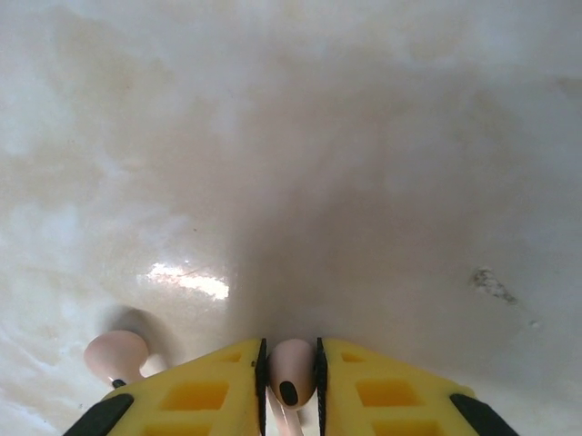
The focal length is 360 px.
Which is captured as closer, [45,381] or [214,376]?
[214,376]

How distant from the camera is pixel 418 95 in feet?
0.245

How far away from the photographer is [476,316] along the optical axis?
84 mm

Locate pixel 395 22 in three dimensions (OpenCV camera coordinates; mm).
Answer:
(21, -41, 72)

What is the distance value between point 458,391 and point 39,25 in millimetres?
120

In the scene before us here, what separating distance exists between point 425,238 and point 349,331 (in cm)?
3.0

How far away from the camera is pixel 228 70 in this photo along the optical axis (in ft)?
0.260

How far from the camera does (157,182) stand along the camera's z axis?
8.9cm

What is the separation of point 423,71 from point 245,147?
42mm

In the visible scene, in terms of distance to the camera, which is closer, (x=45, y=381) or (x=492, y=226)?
(x=492, y=226)

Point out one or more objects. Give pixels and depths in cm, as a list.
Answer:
- beige marbled table (364,182): 8.1 cm

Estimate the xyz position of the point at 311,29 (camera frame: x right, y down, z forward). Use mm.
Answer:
(4, -41, 75)

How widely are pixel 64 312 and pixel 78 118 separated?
5.6 cm

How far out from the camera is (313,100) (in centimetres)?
7.8

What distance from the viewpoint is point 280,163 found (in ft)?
0.271

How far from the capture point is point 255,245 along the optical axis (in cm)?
8.9

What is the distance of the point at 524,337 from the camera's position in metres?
0.083
